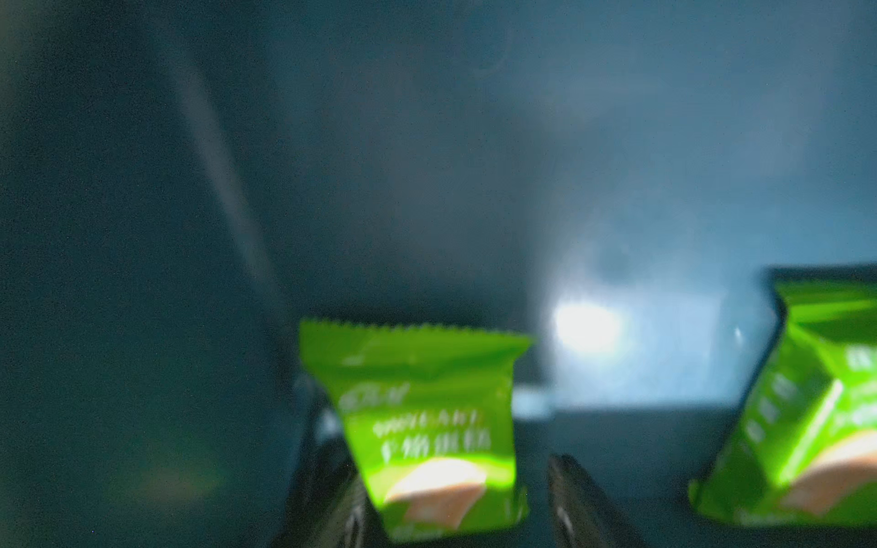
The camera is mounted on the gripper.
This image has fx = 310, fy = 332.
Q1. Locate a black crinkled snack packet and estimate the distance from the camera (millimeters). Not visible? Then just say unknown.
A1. unknown

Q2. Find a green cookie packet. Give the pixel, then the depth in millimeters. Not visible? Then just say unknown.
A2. (426, 426), 81 millimetres

